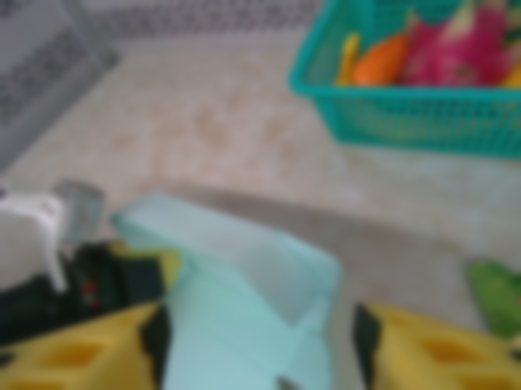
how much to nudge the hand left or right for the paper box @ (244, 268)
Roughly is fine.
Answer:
left by 0.01 m
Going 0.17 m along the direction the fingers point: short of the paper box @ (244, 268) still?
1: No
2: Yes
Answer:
1
